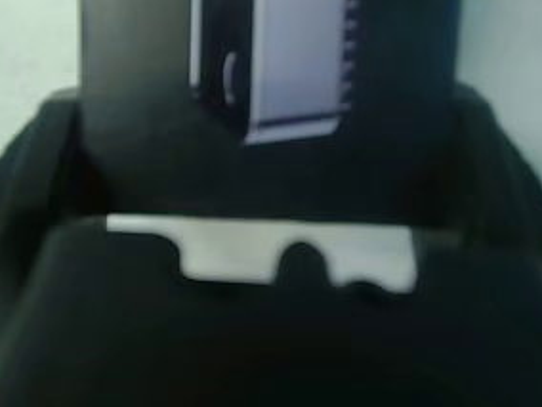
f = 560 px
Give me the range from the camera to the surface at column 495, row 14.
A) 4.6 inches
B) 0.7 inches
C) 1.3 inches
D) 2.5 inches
A

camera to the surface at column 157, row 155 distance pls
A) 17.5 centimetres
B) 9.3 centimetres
B

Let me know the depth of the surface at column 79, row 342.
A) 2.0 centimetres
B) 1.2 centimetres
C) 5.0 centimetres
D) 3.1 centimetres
C

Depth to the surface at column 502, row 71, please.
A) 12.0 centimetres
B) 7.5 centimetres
A

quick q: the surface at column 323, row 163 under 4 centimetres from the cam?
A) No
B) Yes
A

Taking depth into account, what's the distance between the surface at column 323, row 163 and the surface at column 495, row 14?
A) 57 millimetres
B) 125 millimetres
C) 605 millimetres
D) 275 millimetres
A

